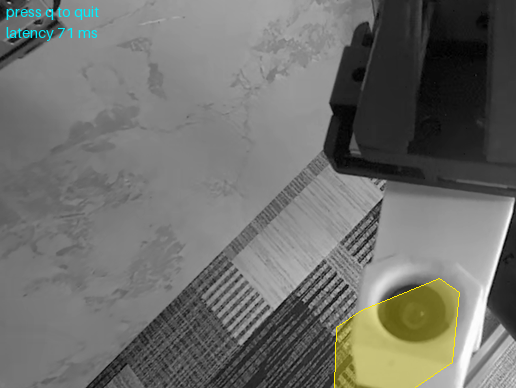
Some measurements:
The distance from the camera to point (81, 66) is 41 cm.
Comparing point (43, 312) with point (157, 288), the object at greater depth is point (157, 288).
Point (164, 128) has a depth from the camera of 51 cm.
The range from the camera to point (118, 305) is 66 cm.
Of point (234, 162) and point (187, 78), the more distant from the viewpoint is point (234, 162).
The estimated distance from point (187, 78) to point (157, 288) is 32 cm.
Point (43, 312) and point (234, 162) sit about 25 cm from each other.
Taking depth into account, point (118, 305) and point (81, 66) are 34 cm apart.
